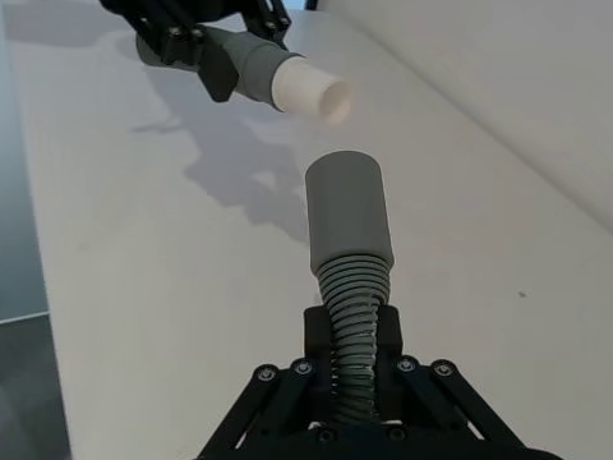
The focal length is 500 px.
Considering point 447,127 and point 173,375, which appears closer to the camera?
point 173,375

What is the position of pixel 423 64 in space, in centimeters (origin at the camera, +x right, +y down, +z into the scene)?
(16.2, -22.8, 69.6)

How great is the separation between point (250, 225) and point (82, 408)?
0.574 feet

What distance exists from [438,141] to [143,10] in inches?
14.14

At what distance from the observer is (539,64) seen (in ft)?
1.664

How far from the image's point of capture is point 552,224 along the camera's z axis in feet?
1.397

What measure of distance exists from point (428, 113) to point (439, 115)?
0.043ft

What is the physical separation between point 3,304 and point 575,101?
3.621ft

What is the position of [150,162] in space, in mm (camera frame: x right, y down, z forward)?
(-135, -58, 446)

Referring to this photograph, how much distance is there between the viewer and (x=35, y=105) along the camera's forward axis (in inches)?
19.77

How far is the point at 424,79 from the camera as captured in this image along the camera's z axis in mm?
692

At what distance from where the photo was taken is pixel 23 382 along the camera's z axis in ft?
3.212

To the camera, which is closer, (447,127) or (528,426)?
(528,426)

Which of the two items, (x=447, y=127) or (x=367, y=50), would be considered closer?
(x=447, y=127)

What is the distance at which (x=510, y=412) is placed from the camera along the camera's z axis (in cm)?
28.6

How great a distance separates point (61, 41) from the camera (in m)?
0.603

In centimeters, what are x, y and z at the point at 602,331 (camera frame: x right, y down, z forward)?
(20.8, 7.1, 33.7)

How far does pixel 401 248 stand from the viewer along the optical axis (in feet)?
1.264

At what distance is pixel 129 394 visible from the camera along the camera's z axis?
0.940 feet

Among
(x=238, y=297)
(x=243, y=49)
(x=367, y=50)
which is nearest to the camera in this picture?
(x=243, y=49)

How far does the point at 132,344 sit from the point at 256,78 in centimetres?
18.6

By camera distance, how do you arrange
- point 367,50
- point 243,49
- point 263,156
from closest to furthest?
point 243,49
point 263,156
point 367,50

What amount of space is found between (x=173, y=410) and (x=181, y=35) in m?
0.194
